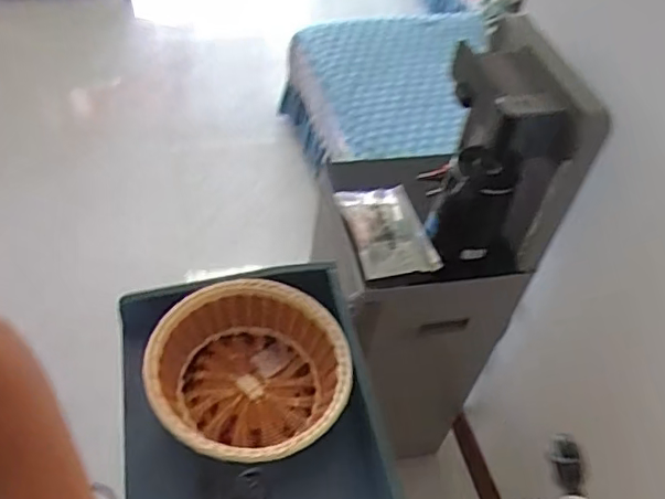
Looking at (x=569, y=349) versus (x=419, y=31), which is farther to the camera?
(x=419, y=31)

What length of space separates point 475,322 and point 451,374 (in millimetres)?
183

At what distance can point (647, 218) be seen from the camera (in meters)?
1.073

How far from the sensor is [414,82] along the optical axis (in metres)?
2.089

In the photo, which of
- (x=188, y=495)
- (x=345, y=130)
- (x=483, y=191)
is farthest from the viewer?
(x=345, y=130)

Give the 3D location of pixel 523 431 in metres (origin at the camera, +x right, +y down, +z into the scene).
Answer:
(0.420, 0.400, 1.434)

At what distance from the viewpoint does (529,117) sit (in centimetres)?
97.4

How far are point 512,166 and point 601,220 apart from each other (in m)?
0.194

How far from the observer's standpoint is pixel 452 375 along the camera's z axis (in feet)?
4.463

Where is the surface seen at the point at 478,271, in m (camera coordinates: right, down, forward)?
(0.253, 0.038, 1.130)

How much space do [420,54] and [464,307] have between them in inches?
49.60

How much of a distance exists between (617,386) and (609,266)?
287mm

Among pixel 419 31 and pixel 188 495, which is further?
pixel 419 31

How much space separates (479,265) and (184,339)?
55.7 cm

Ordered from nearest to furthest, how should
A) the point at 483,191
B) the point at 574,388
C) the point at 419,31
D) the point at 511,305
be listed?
the point at 483,191
the point at 511,305
the point at 574,388
the point at 419,31

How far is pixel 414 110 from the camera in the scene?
80.93 inches

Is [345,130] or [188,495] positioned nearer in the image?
[188,495]

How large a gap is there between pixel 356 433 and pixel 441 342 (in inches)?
21.13

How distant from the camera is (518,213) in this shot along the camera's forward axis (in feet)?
3.495

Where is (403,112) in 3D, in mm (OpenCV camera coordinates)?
(220, -430, 2018)

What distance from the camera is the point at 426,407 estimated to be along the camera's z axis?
1.437 metres

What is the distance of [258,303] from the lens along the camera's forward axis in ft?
2.791

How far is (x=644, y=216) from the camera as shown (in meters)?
1.070
